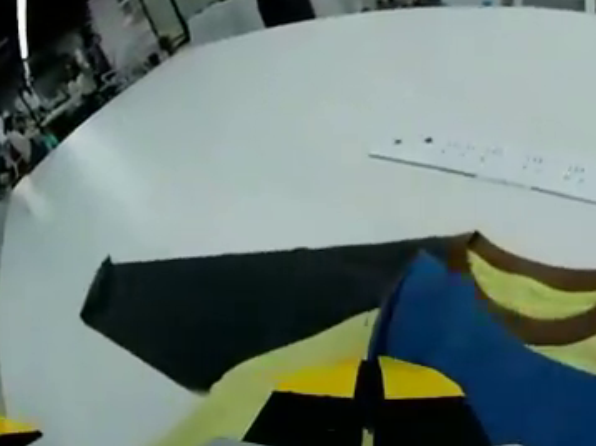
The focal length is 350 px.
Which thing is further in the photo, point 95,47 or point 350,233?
point 95,47

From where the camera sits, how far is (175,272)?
0.36m

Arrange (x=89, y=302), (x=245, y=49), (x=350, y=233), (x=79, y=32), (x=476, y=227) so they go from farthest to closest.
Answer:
1. (x=79, y=32)
2. (x=245, y=49)
3. (x=89, y=302)
4. (x=350, y=233)
5. (x=476, y=227)

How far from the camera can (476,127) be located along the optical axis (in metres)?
0.34

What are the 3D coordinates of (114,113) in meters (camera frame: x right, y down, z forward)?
(-0.716, -0.388, 1.167)

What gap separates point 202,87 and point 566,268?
89.0cm

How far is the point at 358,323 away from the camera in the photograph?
0.772 ft

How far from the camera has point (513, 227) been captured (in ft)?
0.78

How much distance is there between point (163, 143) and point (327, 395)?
2.195ft

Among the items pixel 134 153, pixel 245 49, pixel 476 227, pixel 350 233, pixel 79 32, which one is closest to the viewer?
pixel 476 227

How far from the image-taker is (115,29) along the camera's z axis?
4314 mm

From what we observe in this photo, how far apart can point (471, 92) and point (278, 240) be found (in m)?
0.30

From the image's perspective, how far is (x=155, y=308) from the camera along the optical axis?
1.090 feet

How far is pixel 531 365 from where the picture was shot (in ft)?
0.52

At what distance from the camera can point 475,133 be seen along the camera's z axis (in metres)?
0.33

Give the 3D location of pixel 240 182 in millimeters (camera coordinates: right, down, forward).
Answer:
(-72, -50, 436)

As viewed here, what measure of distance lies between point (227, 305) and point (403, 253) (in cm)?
15.6

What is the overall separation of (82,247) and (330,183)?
425 mm

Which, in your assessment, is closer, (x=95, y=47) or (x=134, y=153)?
(x=134, y=153)

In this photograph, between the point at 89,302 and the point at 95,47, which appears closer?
the point at 89,302

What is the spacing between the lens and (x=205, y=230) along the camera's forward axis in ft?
1.29

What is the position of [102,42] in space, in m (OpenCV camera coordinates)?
(-3.122, -2.594, 4.268)

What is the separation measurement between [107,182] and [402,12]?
0.81 metres
